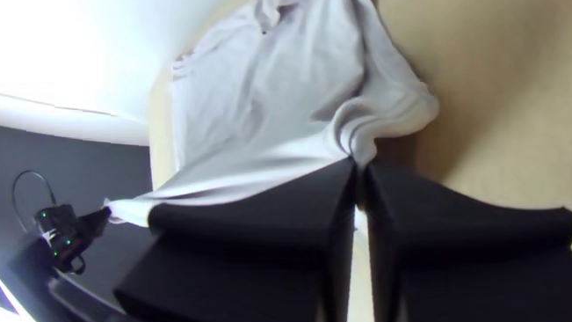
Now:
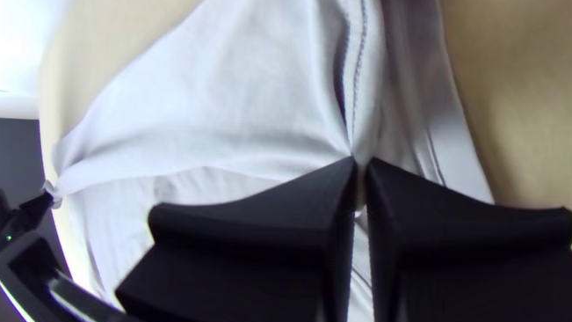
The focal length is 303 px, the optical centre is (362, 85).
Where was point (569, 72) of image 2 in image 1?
[520, 14]
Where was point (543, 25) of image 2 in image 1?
out of view
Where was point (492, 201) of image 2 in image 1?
[487, 90]
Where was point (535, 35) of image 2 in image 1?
out of view
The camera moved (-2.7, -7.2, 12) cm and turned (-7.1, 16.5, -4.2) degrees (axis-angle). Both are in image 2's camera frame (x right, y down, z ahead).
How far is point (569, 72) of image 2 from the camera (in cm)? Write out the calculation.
Same point in image 1: (520, 14)
Lens distortion: too large to triangulate
Estimated depth ≈ 11.2 cm
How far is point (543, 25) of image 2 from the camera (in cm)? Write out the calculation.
Same point in image 1: out of view, so can't triangulate
Estimated depth ≈ 11.7 cm
